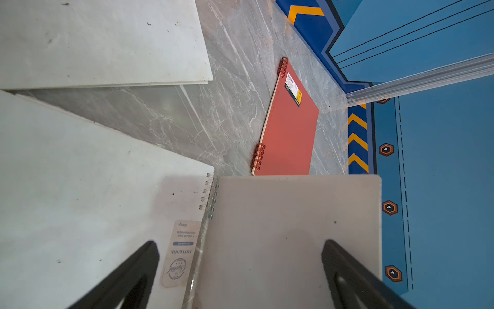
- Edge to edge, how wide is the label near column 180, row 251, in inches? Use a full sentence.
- The breadth of the label near column 180, row 251 is about 1.2 in.
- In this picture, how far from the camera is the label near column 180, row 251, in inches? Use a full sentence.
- The depth of the label near column 180, row 251 is 7.8 in.
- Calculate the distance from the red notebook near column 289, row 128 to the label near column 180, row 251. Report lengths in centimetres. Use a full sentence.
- The red notebook near column 289, row 128 and the label near column 180, row 251 are 29.2 cm apart.
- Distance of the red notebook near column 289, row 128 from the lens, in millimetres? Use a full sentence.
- From the lens, the red notebook near column 289, row 128 is about 375 mm away.
